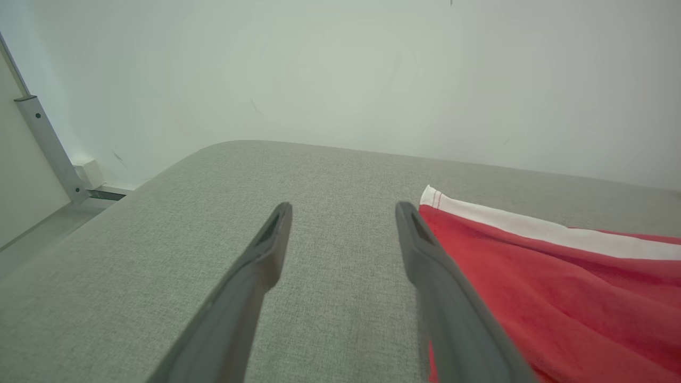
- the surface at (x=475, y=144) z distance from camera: 59.1 centimetres
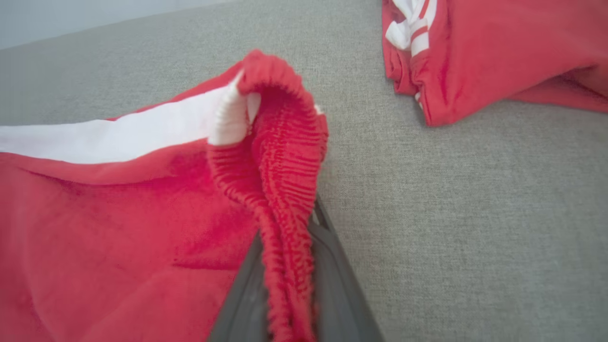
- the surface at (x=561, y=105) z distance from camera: 14.4 centimetres
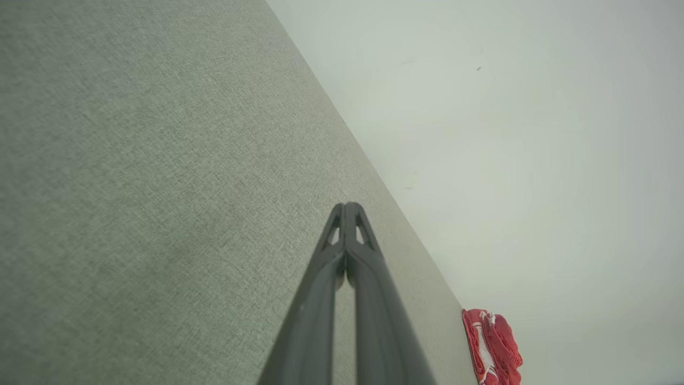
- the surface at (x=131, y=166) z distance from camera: 14.8 centimetres
